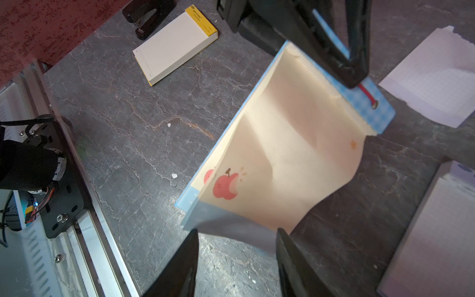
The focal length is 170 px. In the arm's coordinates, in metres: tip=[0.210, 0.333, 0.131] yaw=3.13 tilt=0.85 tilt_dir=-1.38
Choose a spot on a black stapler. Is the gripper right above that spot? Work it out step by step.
Black stapler: at (144, 12)
Where the gripper would land: (255, 227)
Error right in the picture ≈ -0.201 m
Error up in the picture ≈ 0.353 m
Picture right, in the arm's axes = (cos(yaw), sin(yaw)) = (cos(3.13), sin(3.13)) = (-1.000, 0.012)
Picture up, in the arm's axes = (-sin(yaw), cos(yaw)) = (-0.012, -1.000)
Move = error right × picture right + error up × picture up = -0.201 × (-1.000, 0.012) + 0.353 × (-0.012, -1.000) = (0.197, -0.355) m
Goal = tip + move = (0.210, 0.333) + (0.197, -0.355) = (0.407, -0.022) m
Distance to move = √(0.197² + (-0.355)²) = 0.406 m
Lined up (within 0.02 m)? 0.406 ≥ 0.02, so no
